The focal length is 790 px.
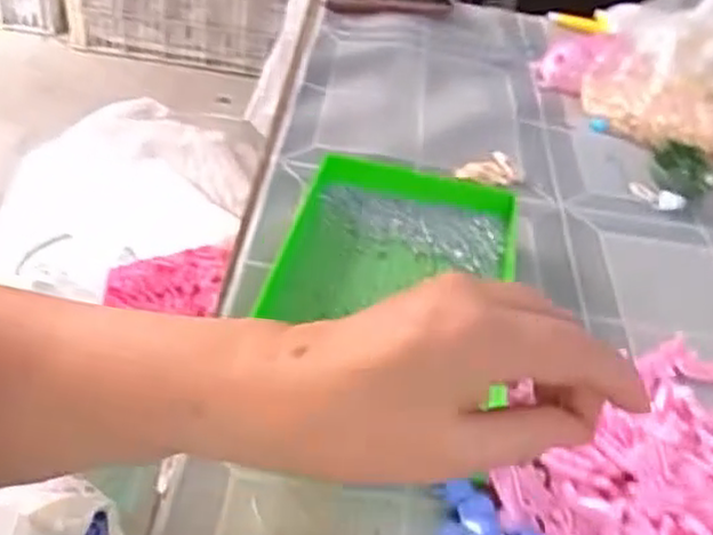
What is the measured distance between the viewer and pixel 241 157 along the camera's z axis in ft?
3.11

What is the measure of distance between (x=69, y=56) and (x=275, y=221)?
196.8 centimetres

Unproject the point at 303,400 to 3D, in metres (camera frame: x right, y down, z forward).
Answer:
(-0.019, 0.047, 0.275)

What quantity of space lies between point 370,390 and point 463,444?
0.04 meters

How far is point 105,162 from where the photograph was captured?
0.95 metres

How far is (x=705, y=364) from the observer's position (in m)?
0.50

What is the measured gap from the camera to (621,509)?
0.40 meters

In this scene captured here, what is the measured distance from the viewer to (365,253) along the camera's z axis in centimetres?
54.7

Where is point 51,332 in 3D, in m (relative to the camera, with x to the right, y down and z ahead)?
(-0.122, 0.026, 0.313)

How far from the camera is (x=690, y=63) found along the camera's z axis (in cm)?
79.5

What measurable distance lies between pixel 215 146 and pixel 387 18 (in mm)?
251

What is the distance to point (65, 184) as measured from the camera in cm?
98.8

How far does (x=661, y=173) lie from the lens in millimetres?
686

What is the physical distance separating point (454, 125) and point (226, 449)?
1.733 ft

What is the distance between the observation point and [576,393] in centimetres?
30.9

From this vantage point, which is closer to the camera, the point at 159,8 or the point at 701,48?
the point at 701,48

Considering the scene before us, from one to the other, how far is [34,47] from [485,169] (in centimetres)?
206.7

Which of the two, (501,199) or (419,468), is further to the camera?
(501,199)

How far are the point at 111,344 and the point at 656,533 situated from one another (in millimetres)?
279

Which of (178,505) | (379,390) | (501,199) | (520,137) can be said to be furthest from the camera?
(520,137)

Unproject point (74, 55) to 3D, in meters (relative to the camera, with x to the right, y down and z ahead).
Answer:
(-0.826, -0.621, 2.296)

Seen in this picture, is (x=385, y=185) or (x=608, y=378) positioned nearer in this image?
(x=608, y=378)

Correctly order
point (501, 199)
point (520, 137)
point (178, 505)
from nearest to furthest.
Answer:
point (178, 505) → point (501, 199) → point (520, 137)
